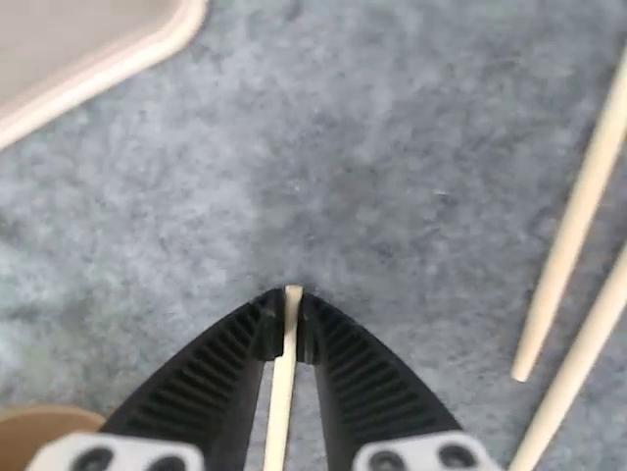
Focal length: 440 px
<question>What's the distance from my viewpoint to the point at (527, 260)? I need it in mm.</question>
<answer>Approximately 113 mm.</answer>
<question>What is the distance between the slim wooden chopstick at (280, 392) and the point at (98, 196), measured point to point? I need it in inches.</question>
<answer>The distance is about 3.0 in.</answer>
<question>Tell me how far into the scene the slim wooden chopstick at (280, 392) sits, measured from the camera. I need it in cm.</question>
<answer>Depth: 12.9 cm.</answer>
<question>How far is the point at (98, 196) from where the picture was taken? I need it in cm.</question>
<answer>Close to 12.4 cm.</answer>
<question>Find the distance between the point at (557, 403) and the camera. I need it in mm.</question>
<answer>117 mm from the camera.</answer>
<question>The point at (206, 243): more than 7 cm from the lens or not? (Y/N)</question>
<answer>Y.</answer>
